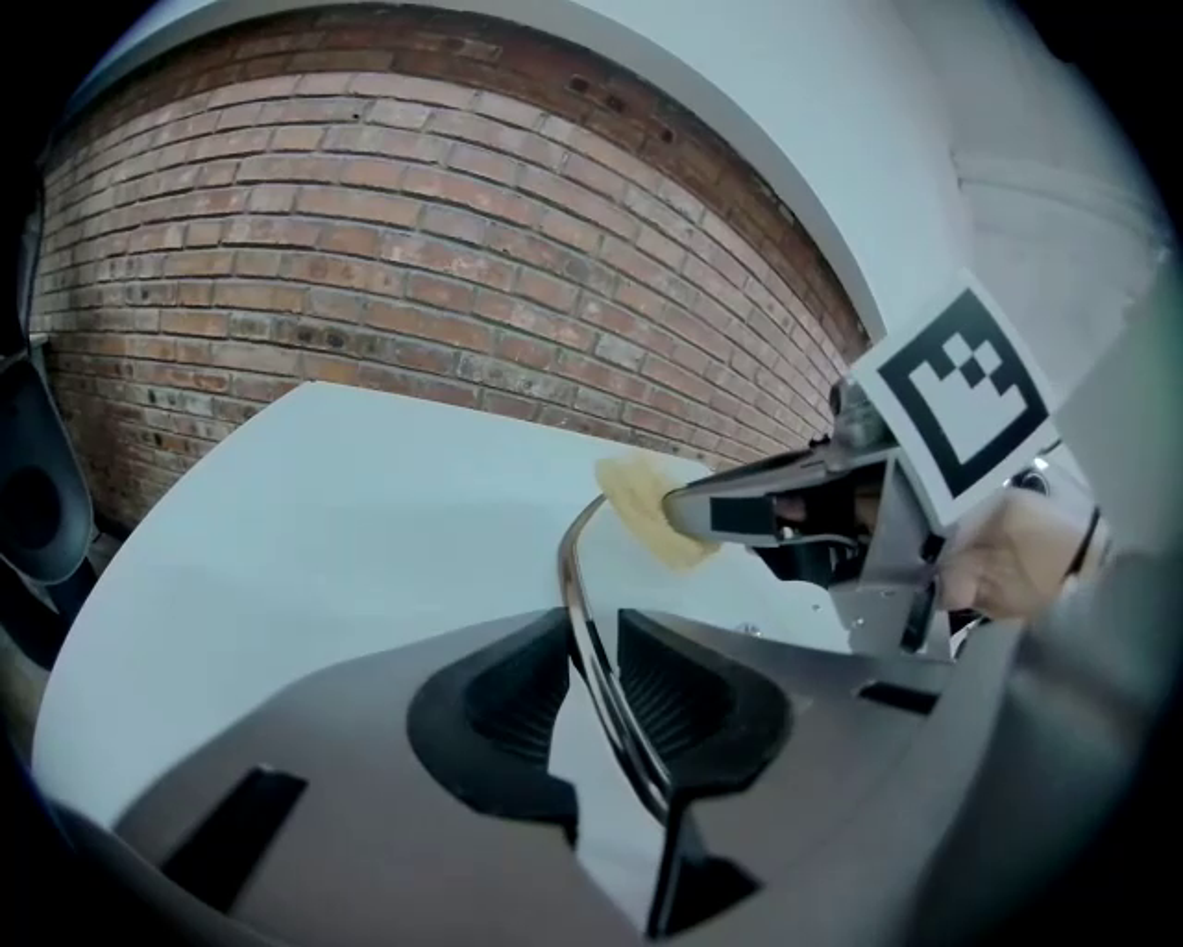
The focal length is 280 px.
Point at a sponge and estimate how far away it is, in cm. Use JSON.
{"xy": [634, 485], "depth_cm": 18.5}
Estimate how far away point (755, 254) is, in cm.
52.1
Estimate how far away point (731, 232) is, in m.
0.479
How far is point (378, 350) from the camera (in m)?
0.413
